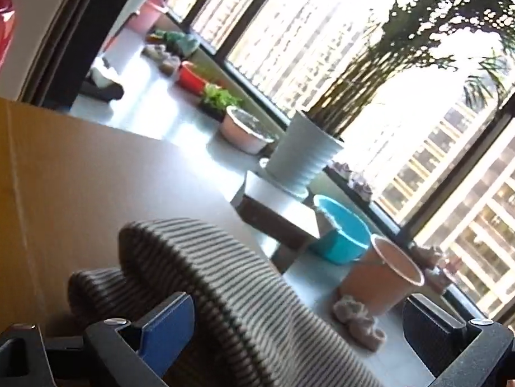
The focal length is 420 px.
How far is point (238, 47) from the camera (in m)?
3.094
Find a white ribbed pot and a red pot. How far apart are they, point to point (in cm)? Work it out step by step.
White ribbed pot: pixel (306, 149), depth ≈ 206.5 cm
Red pot: pixel (188, 78), depth ≈ 272.4 cm
Difference in the image plane ≈ 98.0 cm
Depth difference = 272.4 − 206.5 = 65.9 cm
Total distance = √(difference in the image plane² + depth difference²) = √(98.0² + 65.9²) = 118.1 cm
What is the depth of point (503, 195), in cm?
194.0
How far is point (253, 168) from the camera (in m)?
2.314
